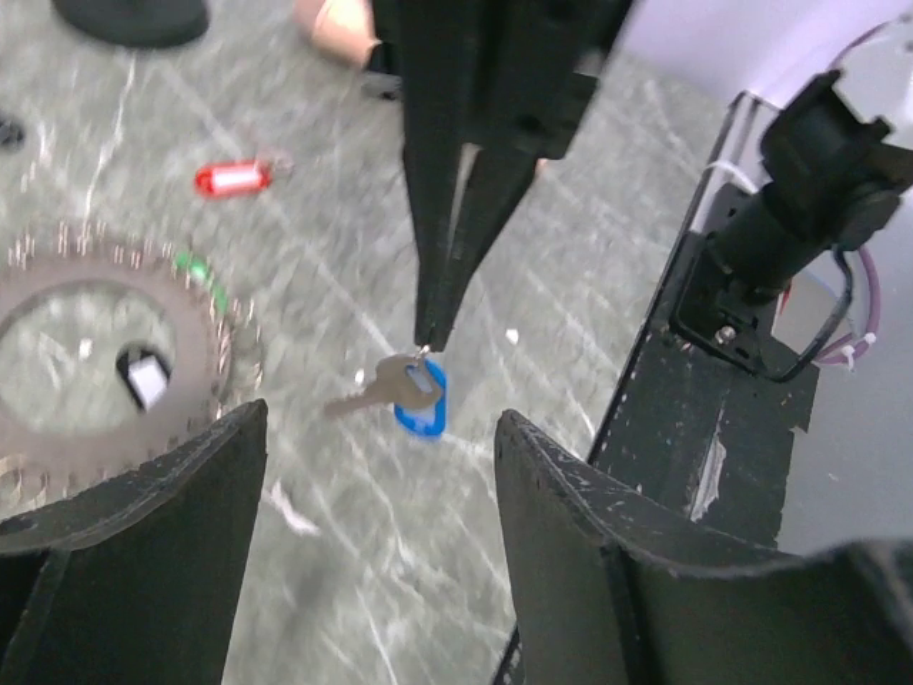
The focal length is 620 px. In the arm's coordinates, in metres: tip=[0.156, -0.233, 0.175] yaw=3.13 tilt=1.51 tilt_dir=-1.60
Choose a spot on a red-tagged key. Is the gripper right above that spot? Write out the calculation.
Red-tagged key: at (227, 179)
Spot straight below the gripper: (298, 588)
Offset right in the picture: about -0.074 m
Offset up in the picture: about 0.243 m
Picture right, in the arm's axes = (cos(yaw), sin(yaw)) = (cos(3.13), sin(3.13)) = (-1.000, 0.012)
Picture up, in the arm's axes = (-sin(yaw), cos(yaw)) = (-0.012, -1.000)
Move = offset right * picture right + offset up * picture up = -0.074 * (-1.000, 0.012) + 0.243 * (-0.012, -1.000) = (0.071, -0.244) m
New position = tip + move = (0.156, -0.233) + (0.071, -0.244) = (0.227, -0.477) m
Distance to move = sqrt(0.071^2 + (-0.244)^2) = 0.254 m
Lined up (within 0.02 m)? 0.254 >= 0.02, so no
